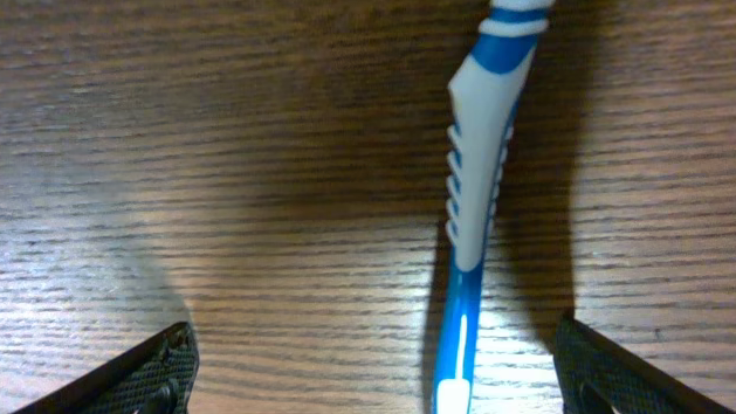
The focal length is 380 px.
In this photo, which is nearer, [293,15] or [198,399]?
[293,15]

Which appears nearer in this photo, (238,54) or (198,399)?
(238,54)

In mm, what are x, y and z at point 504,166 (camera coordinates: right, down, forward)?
(28, -8, 77)

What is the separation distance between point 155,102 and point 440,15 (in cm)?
5.6

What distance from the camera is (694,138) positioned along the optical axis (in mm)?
74

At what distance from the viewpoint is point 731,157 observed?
76 mm

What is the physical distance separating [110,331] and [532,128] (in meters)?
0.114

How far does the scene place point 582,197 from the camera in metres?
0.080

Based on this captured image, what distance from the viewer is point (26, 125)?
0.247 ft

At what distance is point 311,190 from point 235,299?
36 millimetres

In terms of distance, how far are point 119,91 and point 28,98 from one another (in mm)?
19

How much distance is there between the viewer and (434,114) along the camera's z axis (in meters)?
0.073

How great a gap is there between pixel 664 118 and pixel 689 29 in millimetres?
15

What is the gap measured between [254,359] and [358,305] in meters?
0.034

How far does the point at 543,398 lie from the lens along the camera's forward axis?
4.18 inches

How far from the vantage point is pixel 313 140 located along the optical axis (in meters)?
0.075

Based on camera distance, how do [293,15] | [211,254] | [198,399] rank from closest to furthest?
1. [293,15]
2. [211,254]
3. [198,399]

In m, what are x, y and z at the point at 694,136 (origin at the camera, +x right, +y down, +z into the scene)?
(0.064, -0.014, 0.074)

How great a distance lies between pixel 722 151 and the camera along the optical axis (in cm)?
7.5

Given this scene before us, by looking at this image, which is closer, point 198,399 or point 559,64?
point 559,64

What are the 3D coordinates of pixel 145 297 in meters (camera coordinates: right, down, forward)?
(-0.056, 0.023, 0.094)

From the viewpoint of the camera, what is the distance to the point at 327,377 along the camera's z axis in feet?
0.343

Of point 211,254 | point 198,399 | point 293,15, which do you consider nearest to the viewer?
point 293,15
